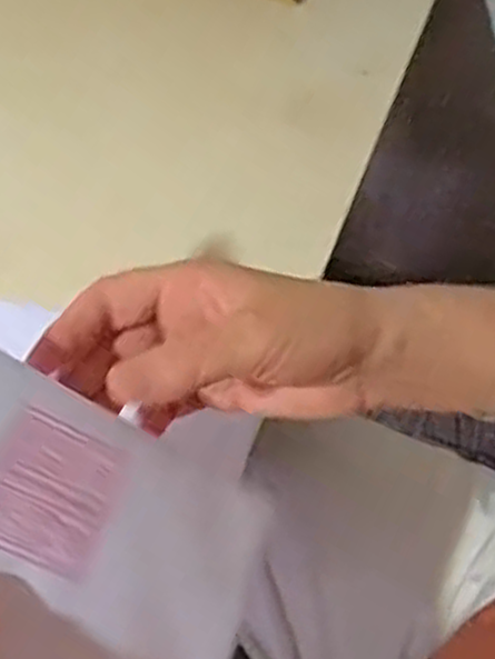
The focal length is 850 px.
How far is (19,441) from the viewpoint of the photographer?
31.2 centimetres

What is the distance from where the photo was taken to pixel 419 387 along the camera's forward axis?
366mm

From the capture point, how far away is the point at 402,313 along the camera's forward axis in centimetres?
35.5

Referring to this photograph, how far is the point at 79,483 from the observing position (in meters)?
0.322

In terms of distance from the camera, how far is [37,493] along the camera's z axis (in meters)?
0.313

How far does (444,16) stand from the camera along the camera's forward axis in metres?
0.756

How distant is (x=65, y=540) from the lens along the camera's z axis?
31.7cm

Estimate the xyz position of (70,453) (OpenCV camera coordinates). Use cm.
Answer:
(-6.4, 4.4, 32.1)

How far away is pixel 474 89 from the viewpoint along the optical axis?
32.46 inches

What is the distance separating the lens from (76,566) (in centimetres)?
31.9
